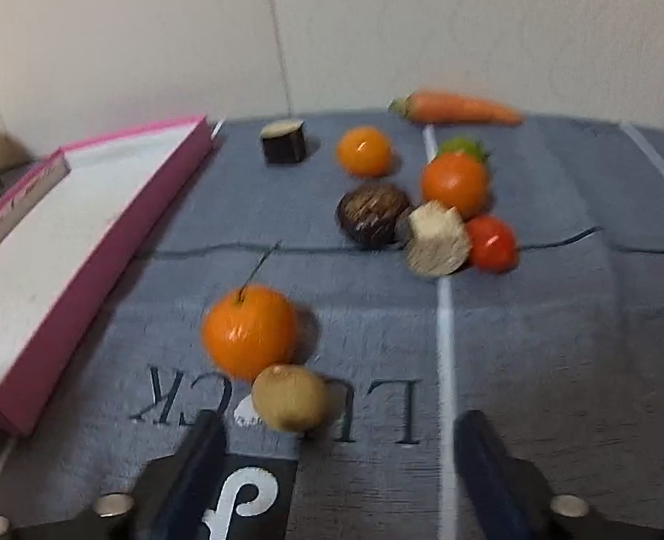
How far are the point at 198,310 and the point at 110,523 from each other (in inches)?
6.18

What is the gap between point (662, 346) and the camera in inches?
6.19

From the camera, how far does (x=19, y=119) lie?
43.8 centimetres

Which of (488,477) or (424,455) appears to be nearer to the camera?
(488,477)

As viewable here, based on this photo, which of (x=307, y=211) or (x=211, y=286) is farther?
(x=307, y=211)

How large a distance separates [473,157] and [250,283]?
0.151m

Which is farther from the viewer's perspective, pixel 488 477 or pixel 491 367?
pixel 491 367

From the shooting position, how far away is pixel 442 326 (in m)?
0.188

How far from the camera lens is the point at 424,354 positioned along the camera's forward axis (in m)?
0.179

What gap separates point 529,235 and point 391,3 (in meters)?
0.237

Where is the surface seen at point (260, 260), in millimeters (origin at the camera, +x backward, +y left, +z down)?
(-241, 39, -5)

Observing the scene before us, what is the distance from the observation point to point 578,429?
139 mm

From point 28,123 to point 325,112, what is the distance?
0.379m

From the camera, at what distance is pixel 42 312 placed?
233mm

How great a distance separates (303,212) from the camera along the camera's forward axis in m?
0.274

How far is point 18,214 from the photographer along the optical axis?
345 mm

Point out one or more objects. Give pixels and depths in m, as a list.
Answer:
- dark brown fruit [373, 216]: 0.228 m
- green fruit [463, 148]: 0.258 m
- carrot [455, 108]: 0.343 m
- kiwi [290, 397]: 0.149 m
- large orange [249, 332]: 0.166 m
- small red tomato [492, 243]: 0.200 m

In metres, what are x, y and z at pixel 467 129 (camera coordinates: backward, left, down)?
(-0.345, -0.112, -0.118)
